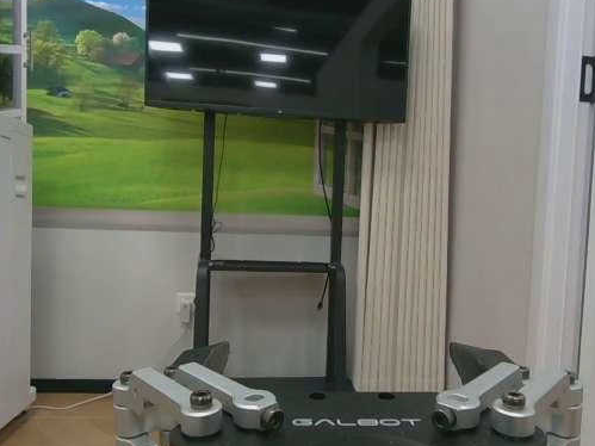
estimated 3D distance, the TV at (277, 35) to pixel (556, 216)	113 centimeters.
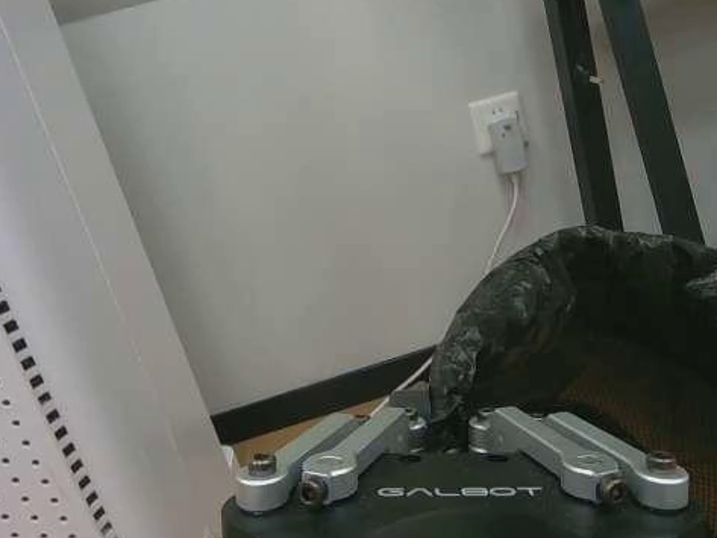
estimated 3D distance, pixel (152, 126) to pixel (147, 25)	14 centimeters.
